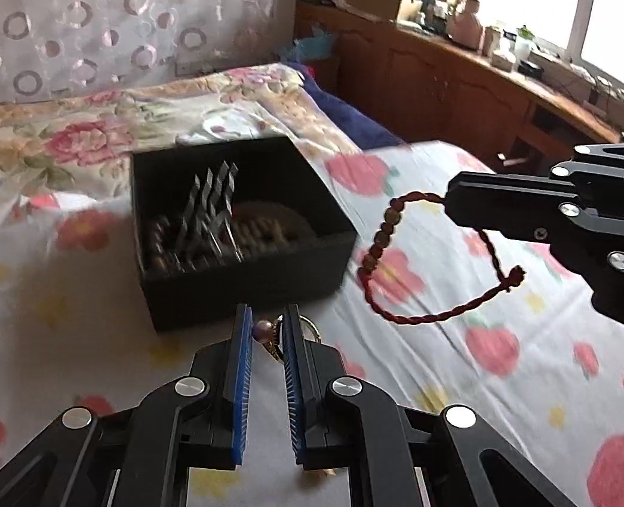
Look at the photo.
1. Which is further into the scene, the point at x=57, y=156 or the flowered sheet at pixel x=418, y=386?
The farther one is the point at x=57, y=156.
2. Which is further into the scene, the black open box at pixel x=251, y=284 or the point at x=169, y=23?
The farther one is the point at x=169, y=23.
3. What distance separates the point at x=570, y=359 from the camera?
Its depth is about 24 cm.
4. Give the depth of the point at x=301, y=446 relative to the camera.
The camera is 7 cm from the point at x=301, y=446.
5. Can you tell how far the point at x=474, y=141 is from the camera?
131 cm or so.
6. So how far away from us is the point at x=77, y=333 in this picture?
The point at x=77, y=333 sits about 19 cm away.
